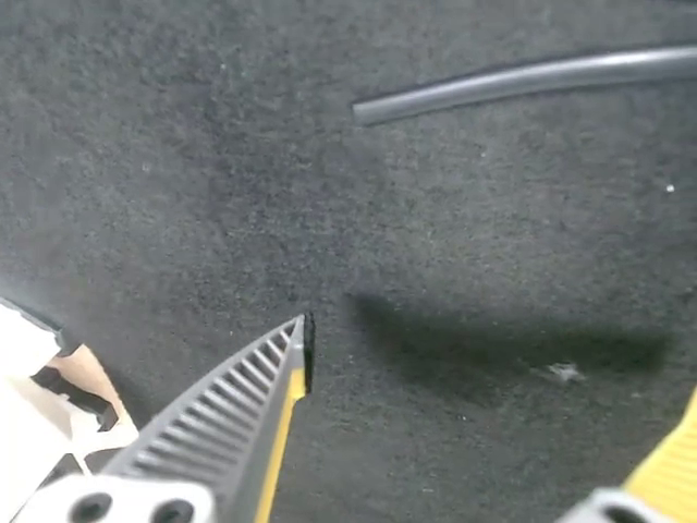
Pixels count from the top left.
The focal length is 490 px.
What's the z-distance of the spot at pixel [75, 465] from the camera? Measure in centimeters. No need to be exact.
Approximately 29 cm
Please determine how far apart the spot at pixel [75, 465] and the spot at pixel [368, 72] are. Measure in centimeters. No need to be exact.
Approximately 29 cm
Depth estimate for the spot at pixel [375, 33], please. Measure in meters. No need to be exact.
Approximately 0.10 m
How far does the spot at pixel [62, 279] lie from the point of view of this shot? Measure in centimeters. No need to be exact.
Approximately 18 cm
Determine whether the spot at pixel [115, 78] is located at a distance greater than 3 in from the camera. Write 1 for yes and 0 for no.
1
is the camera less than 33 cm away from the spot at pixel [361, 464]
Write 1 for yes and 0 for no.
1
